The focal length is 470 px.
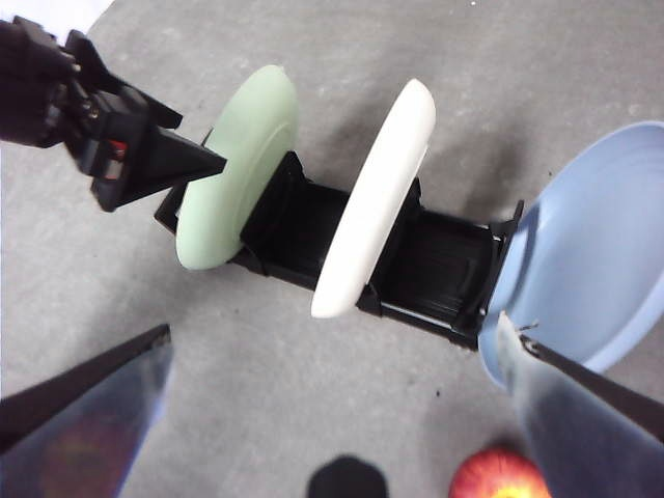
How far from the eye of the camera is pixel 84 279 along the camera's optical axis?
0.556 meters

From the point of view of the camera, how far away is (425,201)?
48.2 centimetres

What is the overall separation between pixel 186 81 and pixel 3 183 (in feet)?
1.007

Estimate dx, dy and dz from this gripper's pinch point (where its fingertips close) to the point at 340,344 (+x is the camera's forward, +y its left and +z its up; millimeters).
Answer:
(300, -1, -65)

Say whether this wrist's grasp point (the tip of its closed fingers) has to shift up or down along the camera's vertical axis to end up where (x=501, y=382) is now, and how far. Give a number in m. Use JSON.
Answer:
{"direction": "down", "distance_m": 0.066}

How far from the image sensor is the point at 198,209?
14.42 inches

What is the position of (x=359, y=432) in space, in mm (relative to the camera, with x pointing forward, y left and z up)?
(394, -16, -155)

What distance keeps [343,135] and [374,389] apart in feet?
0.972

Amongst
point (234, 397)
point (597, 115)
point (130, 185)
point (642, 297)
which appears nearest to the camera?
point (642, 297)

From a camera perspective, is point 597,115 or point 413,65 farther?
point 413,65

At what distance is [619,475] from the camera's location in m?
0.086

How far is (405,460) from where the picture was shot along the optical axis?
14.80 inches

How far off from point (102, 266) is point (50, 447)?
53.2 cm

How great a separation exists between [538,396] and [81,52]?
300mm

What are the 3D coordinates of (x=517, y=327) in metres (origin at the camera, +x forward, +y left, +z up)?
(0.370, -0.139, -0.063)

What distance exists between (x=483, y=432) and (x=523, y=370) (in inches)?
11.29

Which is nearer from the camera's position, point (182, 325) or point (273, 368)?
point (273, 368)

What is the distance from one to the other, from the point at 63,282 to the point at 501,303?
49.6 cm

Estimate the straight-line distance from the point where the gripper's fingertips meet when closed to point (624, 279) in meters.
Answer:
0.204

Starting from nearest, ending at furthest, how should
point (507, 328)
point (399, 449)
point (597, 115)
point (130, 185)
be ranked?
point (507, 328) → point (130, 185) → point (399, 449) → point (597, 115)

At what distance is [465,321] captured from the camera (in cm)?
39.0

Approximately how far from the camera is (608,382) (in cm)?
9.9

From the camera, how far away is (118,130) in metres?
0.260

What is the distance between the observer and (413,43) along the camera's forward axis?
0.594 meters

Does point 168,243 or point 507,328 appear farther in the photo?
point 168,243

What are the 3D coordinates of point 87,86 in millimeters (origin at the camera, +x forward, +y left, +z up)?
(275, 148, 94)

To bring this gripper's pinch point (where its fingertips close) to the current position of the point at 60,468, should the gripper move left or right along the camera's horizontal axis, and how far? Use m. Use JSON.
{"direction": "left", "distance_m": 0.050}
